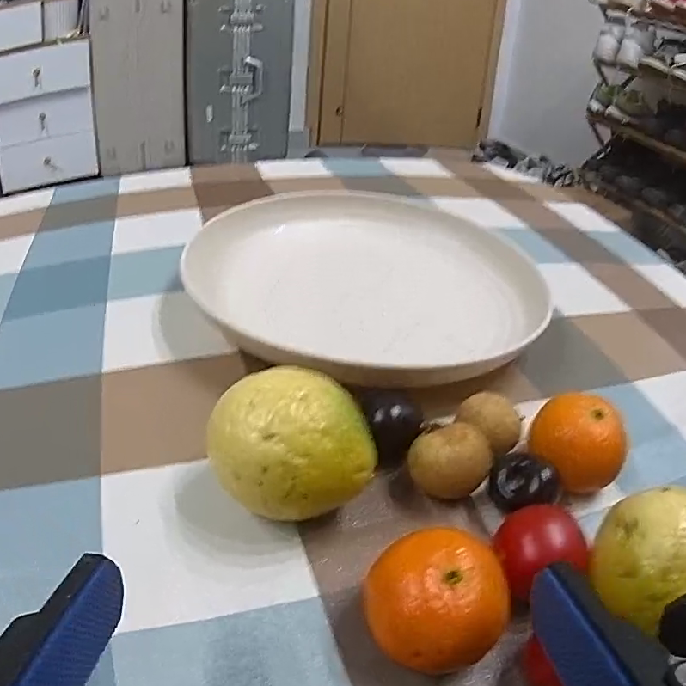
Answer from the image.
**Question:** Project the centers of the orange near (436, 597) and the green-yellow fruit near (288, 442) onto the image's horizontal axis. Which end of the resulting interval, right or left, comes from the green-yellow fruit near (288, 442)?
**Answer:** Left

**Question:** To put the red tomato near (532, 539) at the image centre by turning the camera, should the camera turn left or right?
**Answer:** Right

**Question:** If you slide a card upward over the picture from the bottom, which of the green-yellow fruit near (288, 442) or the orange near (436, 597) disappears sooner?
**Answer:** The orange

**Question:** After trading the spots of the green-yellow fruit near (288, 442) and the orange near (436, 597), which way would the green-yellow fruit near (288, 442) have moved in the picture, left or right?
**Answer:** Right

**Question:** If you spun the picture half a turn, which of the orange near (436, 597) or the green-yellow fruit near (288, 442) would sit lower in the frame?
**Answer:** The green-yellow fruit

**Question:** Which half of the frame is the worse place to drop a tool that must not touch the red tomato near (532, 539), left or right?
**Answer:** Right

